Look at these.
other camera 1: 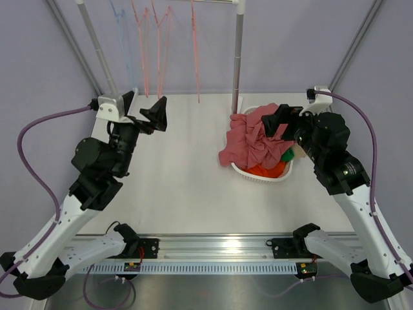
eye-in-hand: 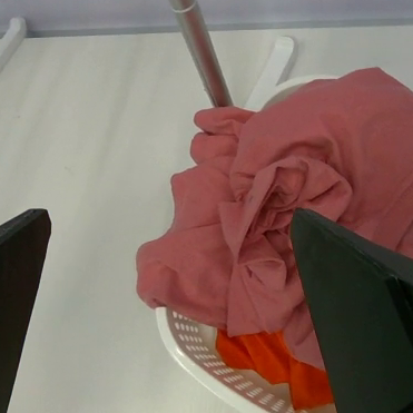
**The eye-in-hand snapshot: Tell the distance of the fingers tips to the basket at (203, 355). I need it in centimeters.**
around 32.8 cm

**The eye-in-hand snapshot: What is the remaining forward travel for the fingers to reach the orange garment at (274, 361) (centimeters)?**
around 3.9 cm

